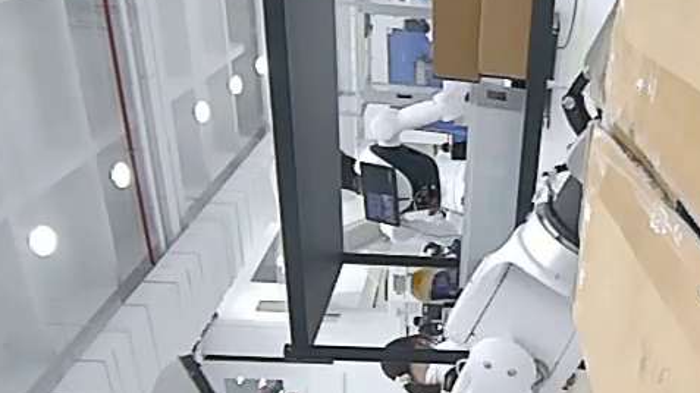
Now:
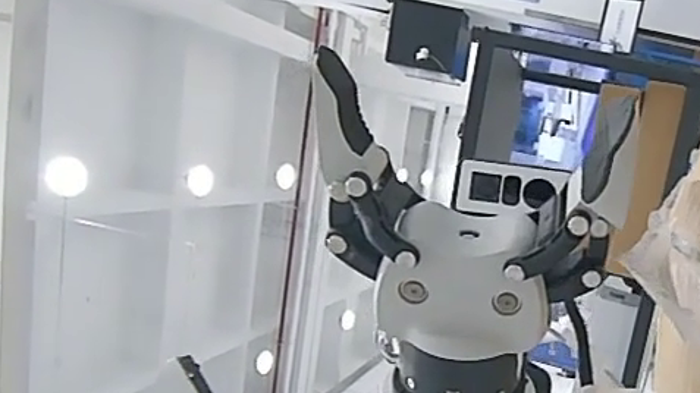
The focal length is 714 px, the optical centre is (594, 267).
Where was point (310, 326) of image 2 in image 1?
[161, 125]
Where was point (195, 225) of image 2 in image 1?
out of view
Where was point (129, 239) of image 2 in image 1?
out of view
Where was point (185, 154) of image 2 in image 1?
out of view
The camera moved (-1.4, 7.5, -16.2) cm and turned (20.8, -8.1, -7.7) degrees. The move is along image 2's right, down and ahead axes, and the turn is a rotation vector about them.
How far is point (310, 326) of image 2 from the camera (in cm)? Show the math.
Match in image 1: (161, 125)
Lens distortion: too large to triangulate
Depth by eye ~ 560.9 cm
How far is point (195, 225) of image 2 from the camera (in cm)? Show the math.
Match in image 1: out of view, so can't triangulate
Depth by eye ~ 463.4 cm
